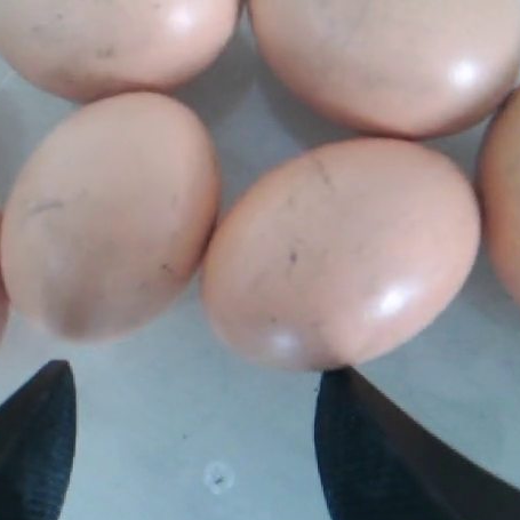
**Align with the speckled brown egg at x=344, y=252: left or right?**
right

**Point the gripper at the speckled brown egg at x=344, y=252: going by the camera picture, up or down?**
up

